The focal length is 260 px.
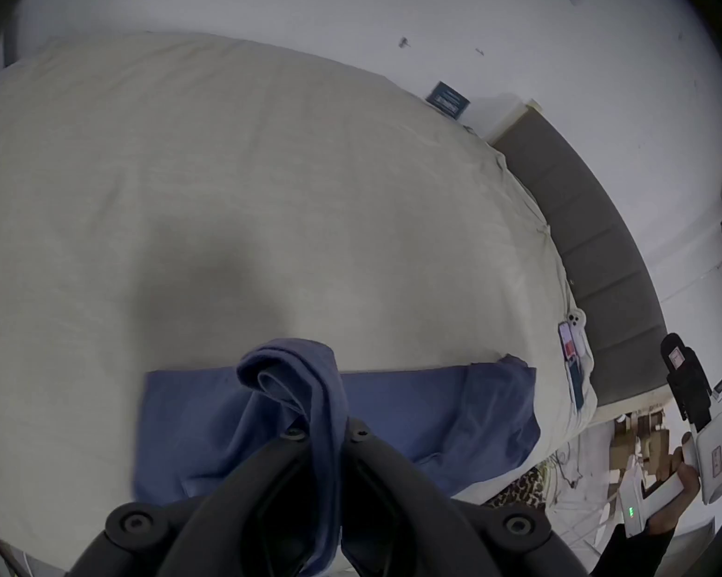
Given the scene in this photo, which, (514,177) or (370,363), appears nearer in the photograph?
(370,363)

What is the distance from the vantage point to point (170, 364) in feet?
0.528

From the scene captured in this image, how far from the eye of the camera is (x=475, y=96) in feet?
2.914

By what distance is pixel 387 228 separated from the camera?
357 mm

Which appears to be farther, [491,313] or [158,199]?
[491,313]

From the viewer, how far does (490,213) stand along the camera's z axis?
584mm

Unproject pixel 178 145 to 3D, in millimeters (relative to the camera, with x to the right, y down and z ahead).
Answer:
(-217, -182, 240)

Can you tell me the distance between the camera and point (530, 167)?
838 millimetres

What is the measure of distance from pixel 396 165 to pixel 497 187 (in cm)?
45.4

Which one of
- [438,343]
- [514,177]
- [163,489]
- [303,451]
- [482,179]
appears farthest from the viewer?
[514,177]

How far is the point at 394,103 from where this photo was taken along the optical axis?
65.7cm

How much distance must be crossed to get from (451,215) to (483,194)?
0.230 metres

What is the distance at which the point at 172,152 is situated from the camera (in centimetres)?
23.2

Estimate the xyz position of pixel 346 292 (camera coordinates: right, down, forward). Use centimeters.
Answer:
(-1.5, 0.4, 27.7)

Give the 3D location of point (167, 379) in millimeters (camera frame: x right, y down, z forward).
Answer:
(-143, 68, 152)

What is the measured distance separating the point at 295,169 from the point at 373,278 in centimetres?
17.6

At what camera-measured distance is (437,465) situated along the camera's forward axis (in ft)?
0.751

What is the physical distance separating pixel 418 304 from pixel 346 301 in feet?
0.344

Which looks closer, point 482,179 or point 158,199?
point 158,199

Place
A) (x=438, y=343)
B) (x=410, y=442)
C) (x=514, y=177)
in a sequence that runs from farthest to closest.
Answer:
1. (x=514, y=177)
2. (x=438, y=343)
3. (x=410, y=442)

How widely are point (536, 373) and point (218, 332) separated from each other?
1.819 ft

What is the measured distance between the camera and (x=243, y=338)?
7.95 inches

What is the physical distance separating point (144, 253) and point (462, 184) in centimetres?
62.3
